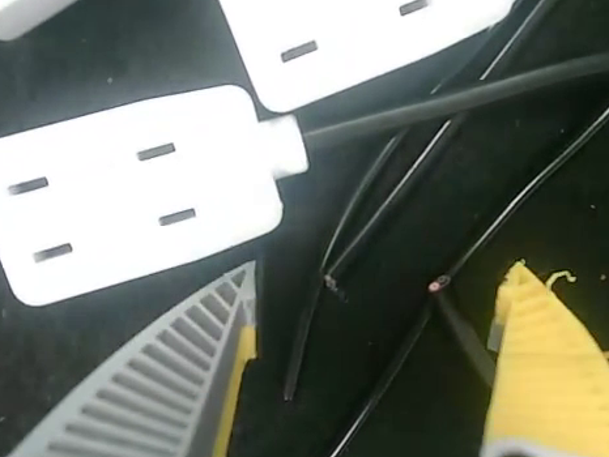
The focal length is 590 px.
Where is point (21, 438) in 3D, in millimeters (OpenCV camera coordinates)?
(-61, 45, 134)

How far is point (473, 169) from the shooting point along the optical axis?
0.129 m

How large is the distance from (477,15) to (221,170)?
53mm

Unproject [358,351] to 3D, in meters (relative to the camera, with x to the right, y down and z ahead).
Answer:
(0.012, 0.028, 0.135)

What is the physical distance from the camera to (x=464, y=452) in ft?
0.466

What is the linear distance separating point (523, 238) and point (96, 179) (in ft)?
0.298

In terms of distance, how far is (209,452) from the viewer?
9.3 cm

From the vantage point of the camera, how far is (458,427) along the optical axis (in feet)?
0.462

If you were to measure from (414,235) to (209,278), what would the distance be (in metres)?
0.046

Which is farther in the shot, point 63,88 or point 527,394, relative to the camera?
point 63,88

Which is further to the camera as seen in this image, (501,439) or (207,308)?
(207,308)

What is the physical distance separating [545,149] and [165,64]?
83 mm

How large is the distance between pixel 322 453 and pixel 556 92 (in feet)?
0.315

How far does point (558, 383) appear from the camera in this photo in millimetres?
93

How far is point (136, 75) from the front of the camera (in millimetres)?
121

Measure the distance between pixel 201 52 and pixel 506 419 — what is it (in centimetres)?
8.8

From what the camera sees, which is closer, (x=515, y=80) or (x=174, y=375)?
(x=174, y=375)

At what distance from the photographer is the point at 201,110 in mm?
105

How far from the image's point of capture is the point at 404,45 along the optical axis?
10.3 centimetres

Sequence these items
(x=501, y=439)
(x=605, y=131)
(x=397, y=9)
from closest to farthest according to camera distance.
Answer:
(x=501, y=439)
(x=397, y=9)
(x=605, y=131)

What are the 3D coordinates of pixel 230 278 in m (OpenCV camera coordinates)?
(-0.015, 0.010, 0.119)

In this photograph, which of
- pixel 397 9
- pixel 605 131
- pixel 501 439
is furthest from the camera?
pixel 605 131

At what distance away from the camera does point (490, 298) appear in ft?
0.443
